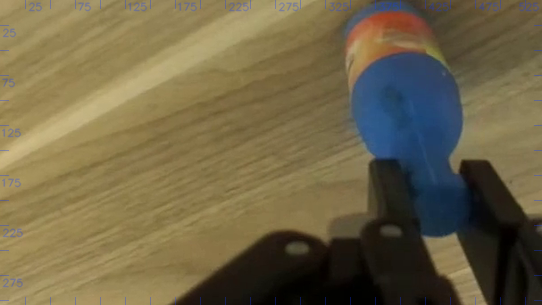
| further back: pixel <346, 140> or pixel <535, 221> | pixel <346, 140> |
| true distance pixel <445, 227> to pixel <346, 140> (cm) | 12.6 |
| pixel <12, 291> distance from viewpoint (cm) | 35.3 |
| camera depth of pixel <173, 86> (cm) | 27.7 |
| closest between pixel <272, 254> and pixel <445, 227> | pixel <272, 254> |
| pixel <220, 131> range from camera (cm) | 28.7 |
